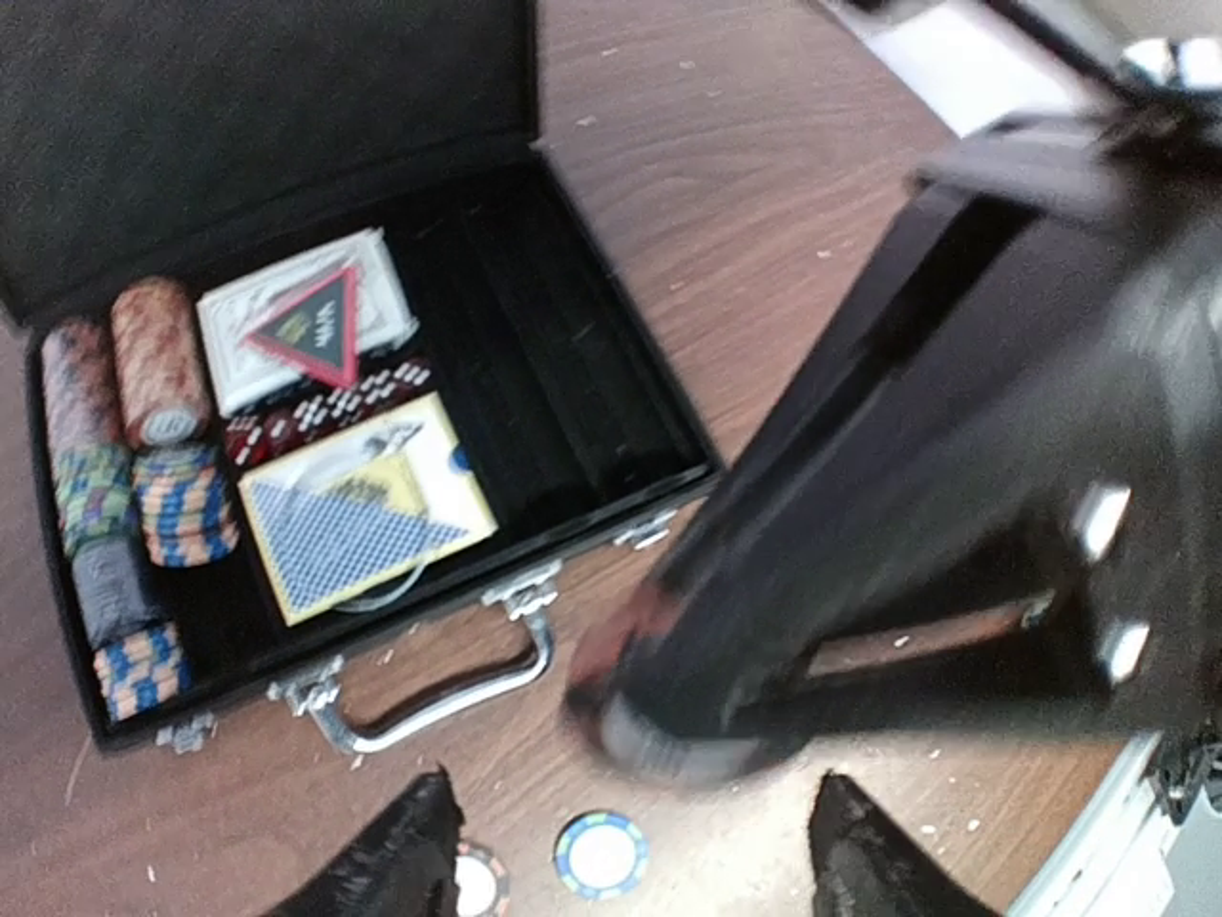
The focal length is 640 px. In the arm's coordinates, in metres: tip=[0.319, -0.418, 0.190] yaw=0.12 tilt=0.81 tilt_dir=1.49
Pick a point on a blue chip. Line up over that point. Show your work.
Blue chip: at (600, 845)
Going straight down, the gripper lands at: (545, 747)
Gap right in the picture ≈ 0.024 m
Gap up in the picture ≈ -0.043 m
Picture right, in the arm's axes = (cos(yaw), sin(yaw)) = (cos(0.12), sin(0.12)) = (0.993, 0.120)
Picture up, in the arm's axes = (-sin(yaw), cos(yaw)) = (-0.120, 0.993)
Move = gap right · picture right + gap up · picture up = 0.024 · (0.993, 0.120) + (-0.043) · (-0.120, 0.993) = (0.029, -0.040) m
New position = tip + move = (0.319, -0.418) + (0.029, -0.040) = (0.348, -0.458) m
Length of the move = √(0.029² + (-0.040)²) = 0.049 m
Lined up already (within 0.02 m)? 0.049 ≥ 0.02, so no
